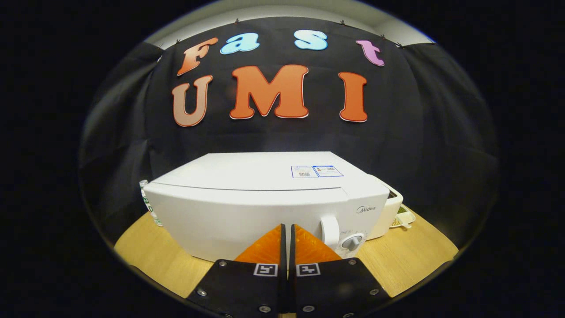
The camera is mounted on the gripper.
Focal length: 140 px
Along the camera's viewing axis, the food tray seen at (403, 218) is 0.341m out.
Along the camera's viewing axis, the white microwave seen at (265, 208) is 0.145m out.
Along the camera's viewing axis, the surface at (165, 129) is 0.599m out.
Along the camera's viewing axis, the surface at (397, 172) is 0.640m out.
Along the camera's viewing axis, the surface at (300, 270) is 0.064m out.
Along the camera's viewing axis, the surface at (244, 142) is 0.612m out.
